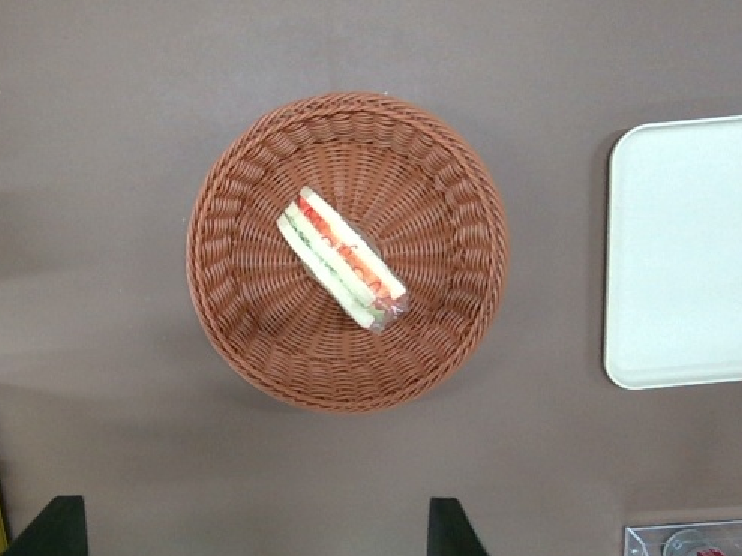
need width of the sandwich 5.2 centimeters.
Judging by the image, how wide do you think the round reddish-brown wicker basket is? 29.1 centimeters.
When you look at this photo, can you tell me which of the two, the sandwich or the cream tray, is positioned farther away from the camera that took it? The cream tray.
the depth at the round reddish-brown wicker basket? 58.2 centimeters.
